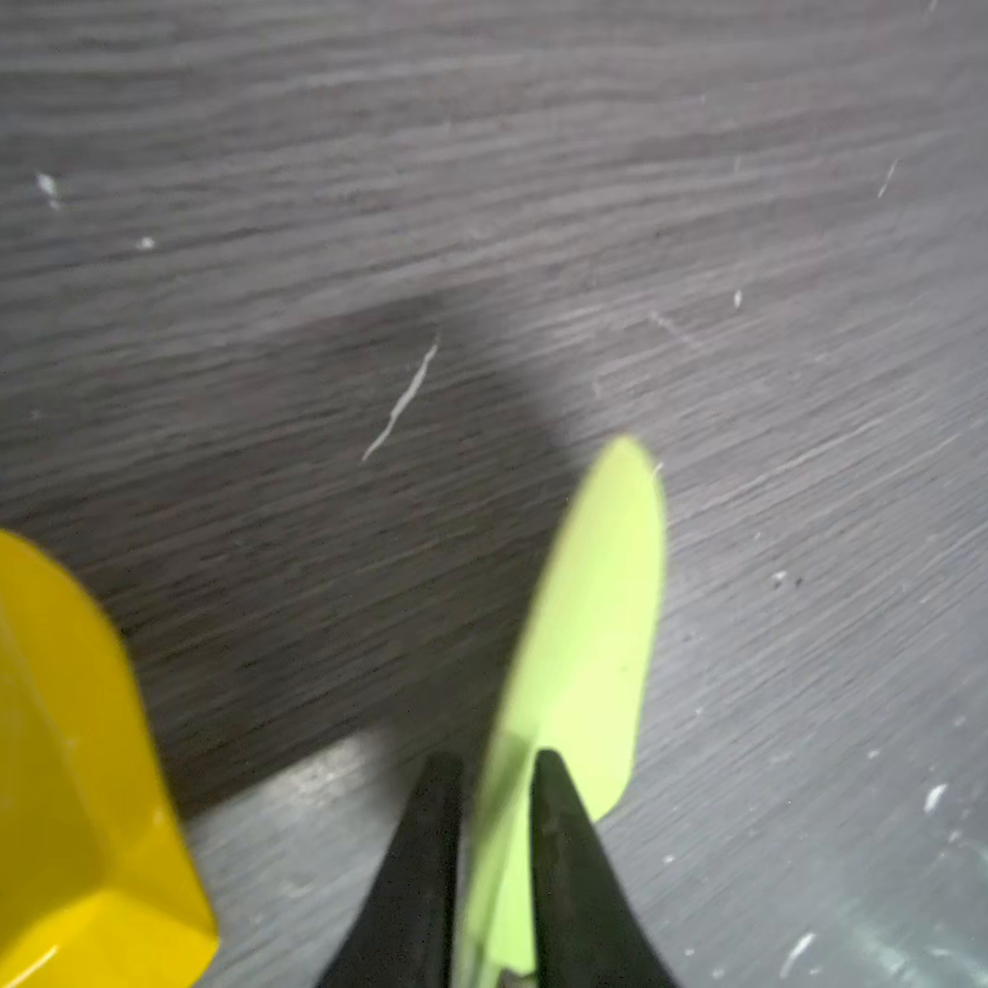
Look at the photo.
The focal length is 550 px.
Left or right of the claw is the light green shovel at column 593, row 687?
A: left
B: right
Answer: B
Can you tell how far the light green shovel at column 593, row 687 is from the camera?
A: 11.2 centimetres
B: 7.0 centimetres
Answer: A
